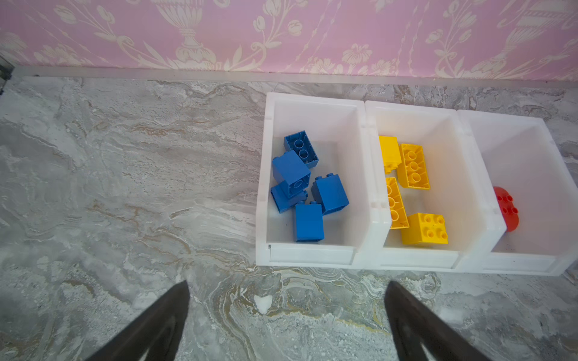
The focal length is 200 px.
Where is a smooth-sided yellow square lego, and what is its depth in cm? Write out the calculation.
Position in the image: (388, 142)
Endpoints: (387, 136), (393, 169)
Size in the image = sqrt((393 - 387)^2 + (169 - 136)^2) = 34 px
True size: about 4.5 cm
Depth = focal length * true size / size in the image = 200 * 4.5 / 34 = 26.5 cm
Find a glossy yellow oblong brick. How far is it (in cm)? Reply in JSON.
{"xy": [426, 231], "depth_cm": 23.5}
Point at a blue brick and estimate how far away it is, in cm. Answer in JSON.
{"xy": [328, 191], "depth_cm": 25.2}
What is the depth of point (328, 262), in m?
0.222
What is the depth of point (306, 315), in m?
0.233
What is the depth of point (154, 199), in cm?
26.4
